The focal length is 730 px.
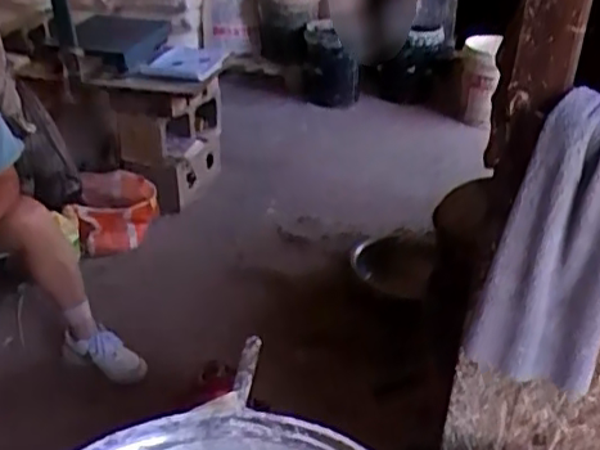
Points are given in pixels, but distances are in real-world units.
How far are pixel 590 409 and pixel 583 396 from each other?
0.03 m

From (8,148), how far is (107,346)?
75.9 cm

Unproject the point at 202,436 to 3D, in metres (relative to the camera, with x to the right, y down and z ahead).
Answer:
(-0.138, 0.299, 1.035)

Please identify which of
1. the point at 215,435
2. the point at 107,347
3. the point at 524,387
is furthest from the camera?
the point at 107,347

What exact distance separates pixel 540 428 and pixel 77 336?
1.68 m

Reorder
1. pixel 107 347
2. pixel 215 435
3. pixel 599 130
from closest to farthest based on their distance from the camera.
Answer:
pixel 599 130, pixel 215 435, pixel 107 347

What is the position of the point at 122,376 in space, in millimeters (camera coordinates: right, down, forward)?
(-594, 506, 2464)

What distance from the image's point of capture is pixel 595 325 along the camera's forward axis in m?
1.04

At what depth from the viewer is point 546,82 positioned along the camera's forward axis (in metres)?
0.99

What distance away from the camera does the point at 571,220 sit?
3.270 ft

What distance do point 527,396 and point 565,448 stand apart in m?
0.13

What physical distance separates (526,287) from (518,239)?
0.08 m

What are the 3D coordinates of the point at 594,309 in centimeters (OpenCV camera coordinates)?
(43.1, 12.3, 104.5)

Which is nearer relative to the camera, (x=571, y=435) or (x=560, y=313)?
(x=560, y=313)

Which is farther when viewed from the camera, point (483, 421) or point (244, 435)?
point (483, 421)

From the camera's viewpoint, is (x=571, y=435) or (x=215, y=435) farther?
(x=571, y=435)

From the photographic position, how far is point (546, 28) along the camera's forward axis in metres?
1.00

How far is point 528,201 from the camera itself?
1.01 meters

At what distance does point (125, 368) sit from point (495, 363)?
1651 mm

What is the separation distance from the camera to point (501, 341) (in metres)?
1.11

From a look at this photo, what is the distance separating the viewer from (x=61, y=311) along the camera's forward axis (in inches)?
96.59

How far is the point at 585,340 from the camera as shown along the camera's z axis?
1.07 meters

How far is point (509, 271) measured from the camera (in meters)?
1.06
